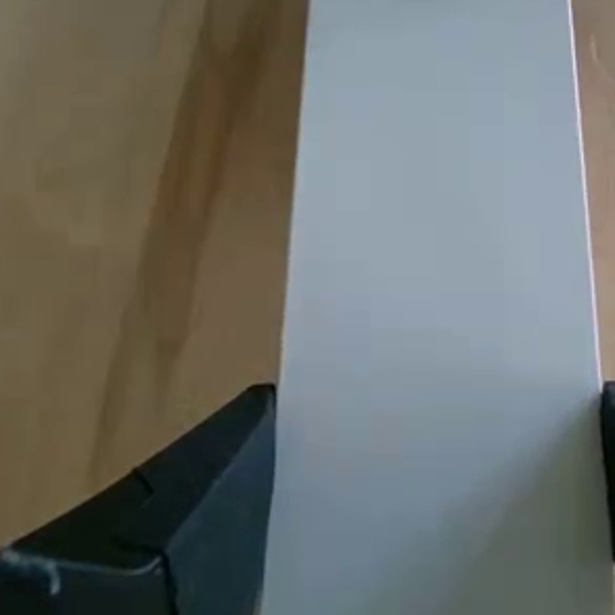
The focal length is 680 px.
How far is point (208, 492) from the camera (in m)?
0.07
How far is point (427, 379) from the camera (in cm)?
9.4
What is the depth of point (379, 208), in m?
0.10
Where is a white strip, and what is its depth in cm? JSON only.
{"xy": [442, 553], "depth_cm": 8.5}
